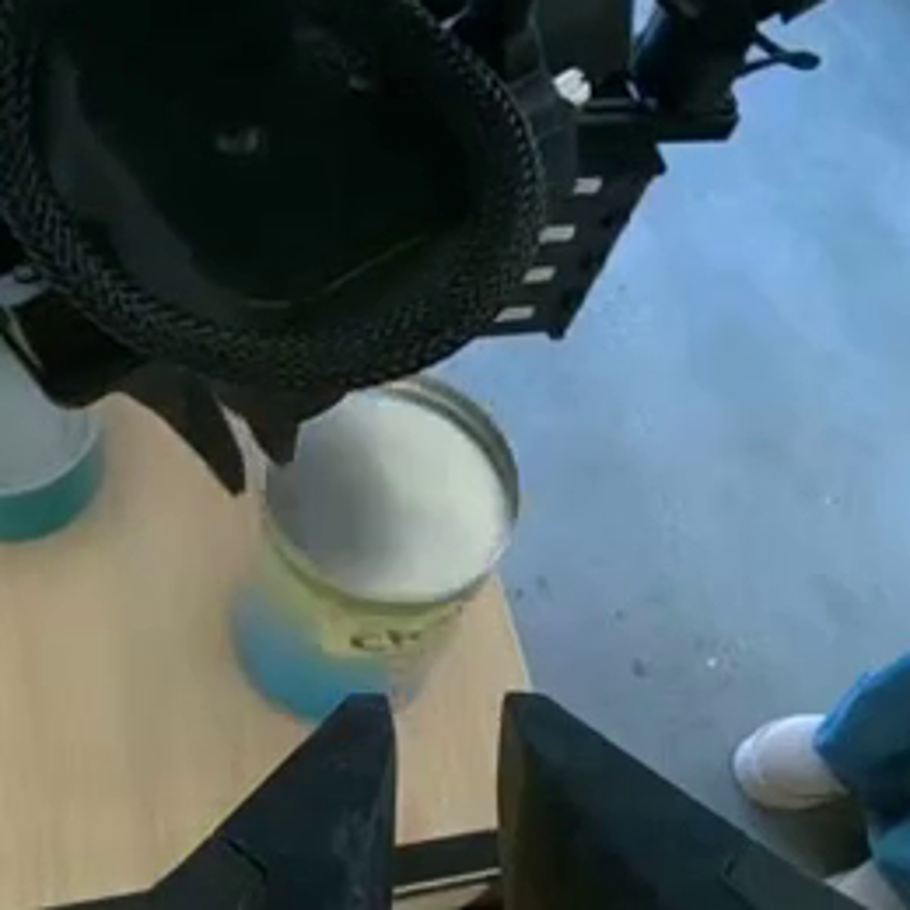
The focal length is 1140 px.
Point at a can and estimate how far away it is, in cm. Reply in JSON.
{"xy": [386, 551], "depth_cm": 30.6}
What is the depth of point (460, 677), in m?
0.375
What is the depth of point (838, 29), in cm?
210.2
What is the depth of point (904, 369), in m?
1.679
